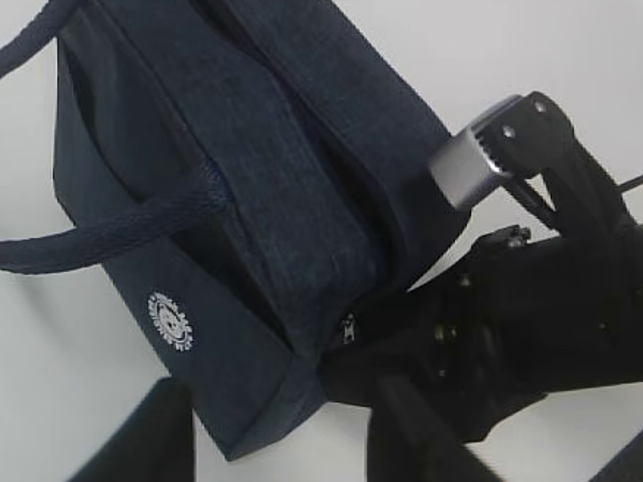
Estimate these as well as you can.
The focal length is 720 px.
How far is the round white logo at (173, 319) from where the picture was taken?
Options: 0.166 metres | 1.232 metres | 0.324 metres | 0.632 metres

0.324 metres

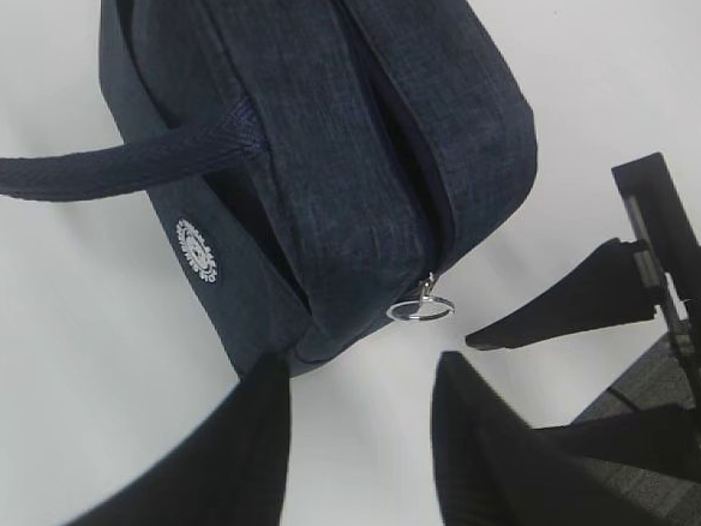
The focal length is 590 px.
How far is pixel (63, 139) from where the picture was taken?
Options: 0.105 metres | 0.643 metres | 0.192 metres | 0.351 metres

0.351 metres

